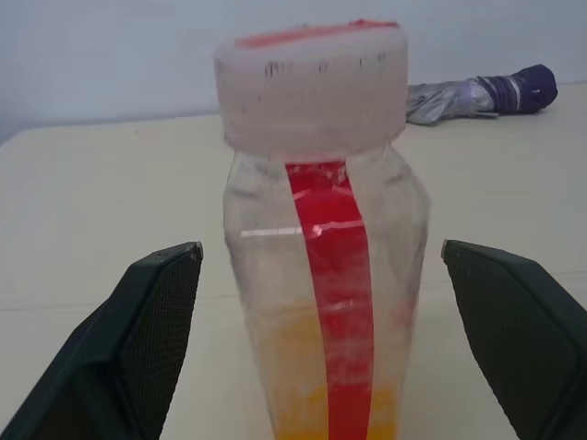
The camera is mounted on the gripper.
Between the spot at pixel <156, 371> and the spot at pixel <17, 301>, the greater distance from the camera belongs to the spot at pixel <17, 301>.
Between the spot at pixel <6, 311> and the spot at pixel <128, 427>, the greater distance from the camera belongs to the spot at pixel <6, 311>.
Between the spot at pixel <17, 372> and the spot at pixel <175, 294>, the greater distance from the camera belongs to the spot at pixel <17, 372>.
A straight line from the spot at pixel <17, 372> to the spot at pixel <17, 301> would be 6.9 cm long.
